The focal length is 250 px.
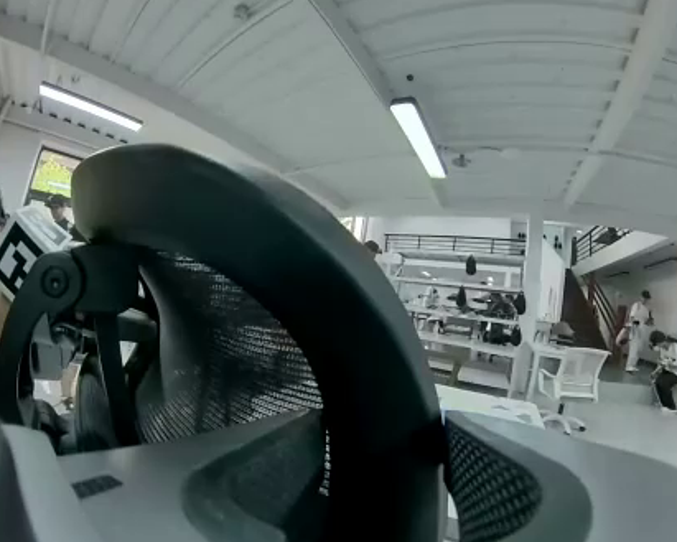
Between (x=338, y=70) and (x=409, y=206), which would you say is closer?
(x=338, y=70)

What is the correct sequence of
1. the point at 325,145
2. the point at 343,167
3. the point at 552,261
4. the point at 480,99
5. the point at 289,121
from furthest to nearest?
the point at 552,261 → the point at 343,167 → the point at 325,145 → the point at 289,121 → the point at 480,99

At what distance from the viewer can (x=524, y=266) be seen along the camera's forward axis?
3005 millimetres

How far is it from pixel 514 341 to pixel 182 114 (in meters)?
4.755

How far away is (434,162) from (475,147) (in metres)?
0.513

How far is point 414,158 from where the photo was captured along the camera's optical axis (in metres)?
2.932

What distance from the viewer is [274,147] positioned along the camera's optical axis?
331.5cm

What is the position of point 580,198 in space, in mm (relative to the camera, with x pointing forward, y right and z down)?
(2460, 3330, -1127)

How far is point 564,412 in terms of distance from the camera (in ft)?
5.544

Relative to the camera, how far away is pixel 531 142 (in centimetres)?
196.5

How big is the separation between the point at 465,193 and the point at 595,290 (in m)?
4.168

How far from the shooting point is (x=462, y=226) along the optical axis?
17.758 feet

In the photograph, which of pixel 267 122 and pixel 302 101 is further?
pixel 267 122

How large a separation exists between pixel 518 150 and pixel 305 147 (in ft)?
8.328

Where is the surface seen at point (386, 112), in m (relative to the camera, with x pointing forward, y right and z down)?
(2.012, 0.378, -1.417)

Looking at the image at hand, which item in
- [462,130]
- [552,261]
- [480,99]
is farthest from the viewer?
[552,261]

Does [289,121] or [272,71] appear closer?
[272,71]

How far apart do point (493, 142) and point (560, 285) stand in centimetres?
393.1

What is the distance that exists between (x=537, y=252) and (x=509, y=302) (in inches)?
36.67

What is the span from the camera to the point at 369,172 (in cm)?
357.4

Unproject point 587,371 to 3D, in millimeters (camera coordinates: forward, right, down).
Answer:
(1536, 2345, 943)

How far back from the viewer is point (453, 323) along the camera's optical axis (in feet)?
12.401

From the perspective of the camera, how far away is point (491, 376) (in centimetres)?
294.2
